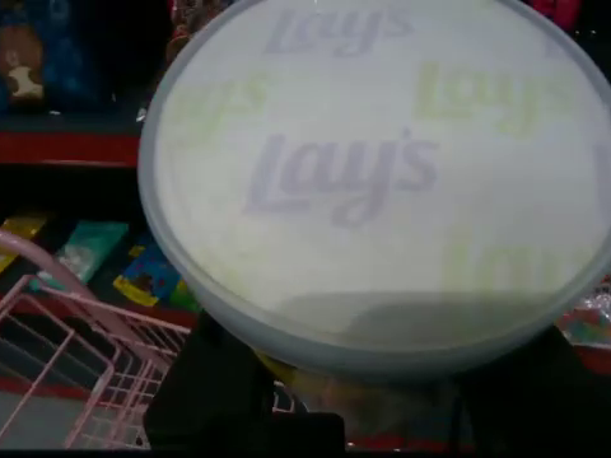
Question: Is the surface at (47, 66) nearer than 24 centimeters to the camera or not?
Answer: No.

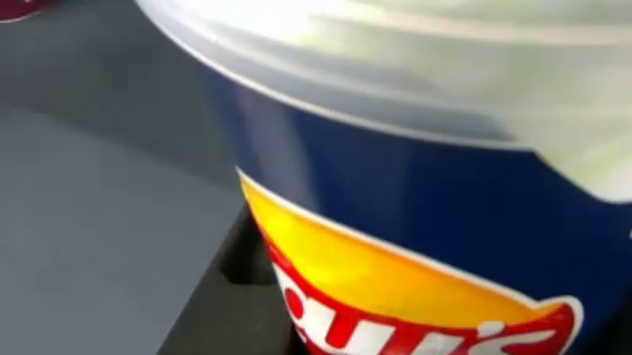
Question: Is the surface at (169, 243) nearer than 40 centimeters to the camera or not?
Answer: Yes.

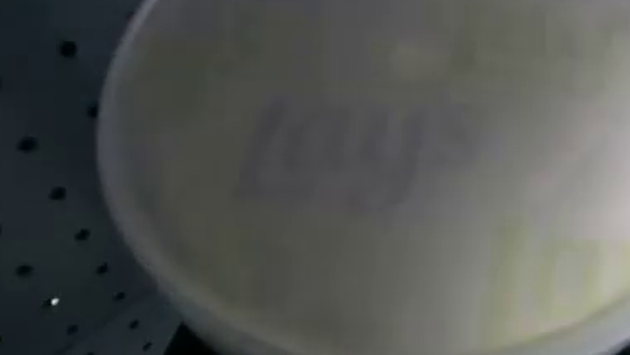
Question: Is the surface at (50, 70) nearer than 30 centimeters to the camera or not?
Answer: Yes.

